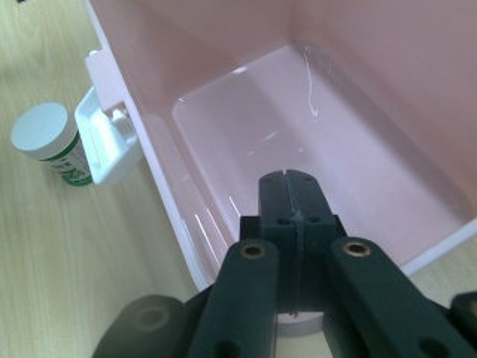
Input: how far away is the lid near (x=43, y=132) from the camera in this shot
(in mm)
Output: about 217 millimeters
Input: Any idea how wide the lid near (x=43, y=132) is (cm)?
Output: about 3.8 centimeters
